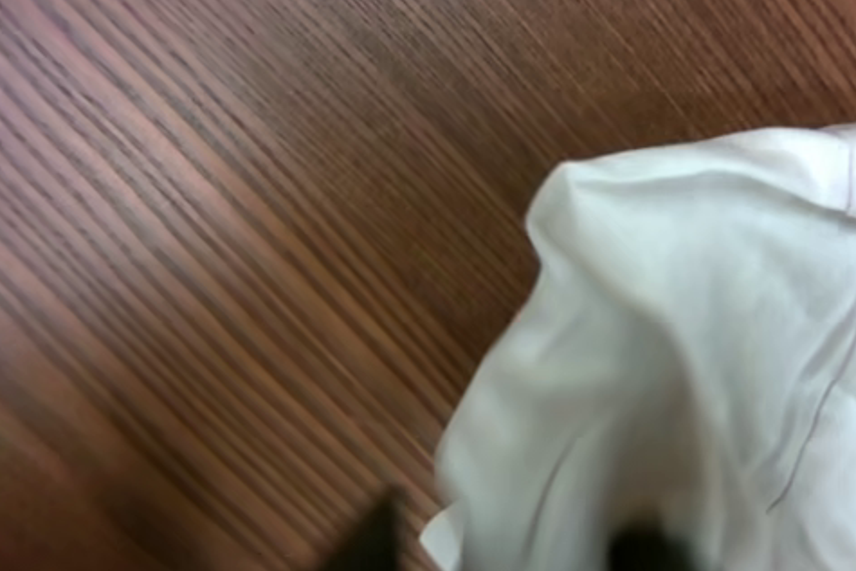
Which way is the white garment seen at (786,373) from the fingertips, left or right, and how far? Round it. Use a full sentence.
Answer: Lining my fingers up with the white garment takes a sideways move of 8cm right.
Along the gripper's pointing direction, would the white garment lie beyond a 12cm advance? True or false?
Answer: False.
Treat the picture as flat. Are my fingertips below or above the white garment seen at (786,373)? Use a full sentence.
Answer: The fingertips appear below the white garment seen at (786,373) in the picture.
